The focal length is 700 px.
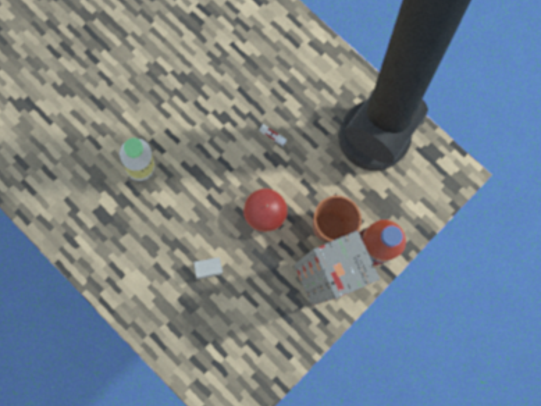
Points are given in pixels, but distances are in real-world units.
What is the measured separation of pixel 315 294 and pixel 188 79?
1.455 ft

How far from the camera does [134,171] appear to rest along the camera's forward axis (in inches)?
44.94

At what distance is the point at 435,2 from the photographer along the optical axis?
75.1 centimetres

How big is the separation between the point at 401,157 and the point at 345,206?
0.460 ft

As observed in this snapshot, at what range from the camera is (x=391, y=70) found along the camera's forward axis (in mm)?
937

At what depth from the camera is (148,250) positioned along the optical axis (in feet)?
3.887

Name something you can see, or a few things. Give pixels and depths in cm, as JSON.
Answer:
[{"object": "box", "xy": [335, 269], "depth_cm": 99.4}, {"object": "cup", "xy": [335, 218], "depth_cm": 122.3}, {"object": "bottle", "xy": [383, 241], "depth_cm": 109.0}]

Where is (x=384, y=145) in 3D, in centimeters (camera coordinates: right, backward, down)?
(17.9, -111.8, -9.1)

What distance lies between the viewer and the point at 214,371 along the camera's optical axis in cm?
115.8

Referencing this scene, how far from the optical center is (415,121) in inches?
44.99

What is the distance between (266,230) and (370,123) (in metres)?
0.243

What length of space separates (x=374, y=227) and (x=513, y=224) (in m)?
1.103

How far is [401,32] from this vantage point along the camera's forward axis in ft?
2.783

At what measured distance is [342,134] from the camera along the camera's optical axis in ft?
4.013

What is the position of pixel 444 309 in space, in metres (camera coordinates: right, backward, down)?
(0.483, -2.016, 0.297)

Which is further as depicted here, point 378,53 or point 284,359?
point 378,53
